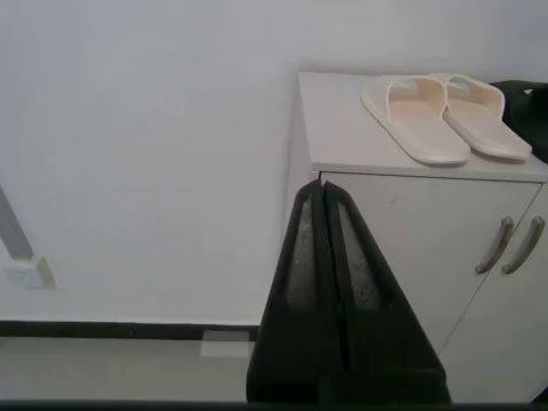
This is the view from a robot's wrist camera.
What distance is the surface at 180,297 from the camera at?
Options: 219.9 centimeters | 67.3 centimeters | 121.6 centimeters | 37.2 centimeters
67.3 centimeters
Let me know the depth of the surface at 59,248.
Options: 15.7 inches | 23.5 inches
23.5 inches
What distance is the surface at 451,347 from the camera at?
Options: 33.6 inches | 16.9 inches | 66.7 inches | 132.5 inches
16.9 inches
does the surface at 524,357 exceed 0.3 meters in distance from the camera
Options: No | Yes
Yes
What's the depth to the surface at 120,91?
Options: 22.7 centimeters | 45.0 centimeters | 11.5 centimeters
45.0 centimeters
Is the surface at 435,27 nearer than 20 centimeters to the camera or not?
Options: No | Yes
No
